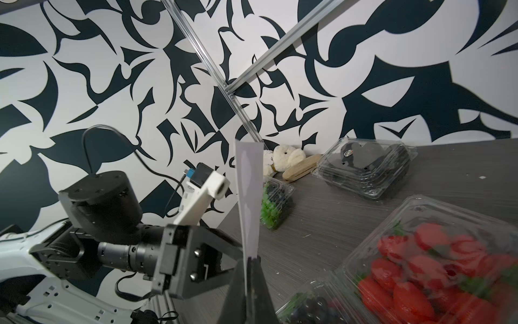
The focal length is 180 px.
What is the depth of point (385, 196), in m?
0.427
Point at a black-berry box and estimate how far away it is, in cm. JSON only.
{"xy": [364, 165], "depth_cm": 42.5}
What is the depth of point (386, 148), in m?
0.420
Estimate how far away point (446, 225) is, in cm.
27.4
